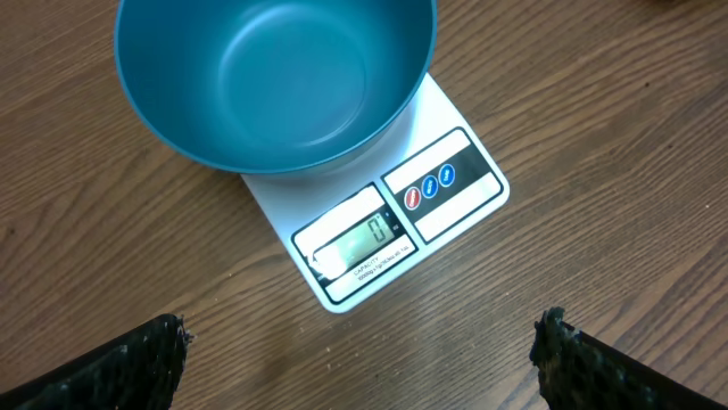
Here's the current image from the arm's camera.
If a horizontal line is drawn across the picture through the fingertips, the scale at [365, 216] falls above it.
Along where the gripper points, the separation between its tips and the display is 13.6 cm.
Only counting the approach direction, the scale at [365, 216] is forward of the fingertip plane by 15.0 cm.
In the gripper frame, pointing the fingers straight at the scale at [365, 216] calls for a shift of 0.1 cm right and 4.4 cm down.
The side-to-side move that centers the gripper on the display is 1.7 cm left.
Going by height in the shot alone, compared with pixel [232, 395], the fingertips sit higher.
